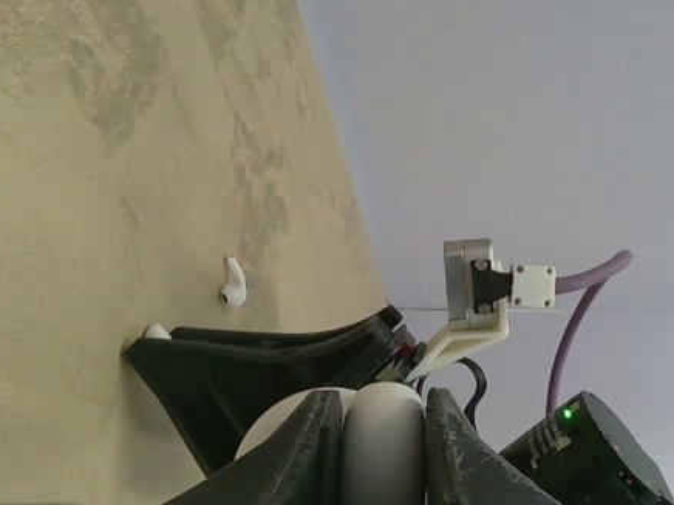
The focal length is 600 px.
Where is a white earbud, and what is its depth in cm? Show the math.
Position in the image: (232, 294)
Edges: (233, 258), (233, 306)
Span in pixels = 306 - 258 = 48 px
Real span ≈ 3.2 cm
Depth = focal length · real span / span in pixels = 600 · 3.2 / 48 = 40.0 cm
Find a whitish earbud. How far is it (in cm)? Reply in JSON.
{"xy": [381, 468], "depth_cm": 12.8}
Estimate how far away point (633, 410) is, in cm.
95.8
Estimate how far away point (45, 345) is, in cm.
23.2
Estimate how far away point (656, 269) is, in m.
0.93
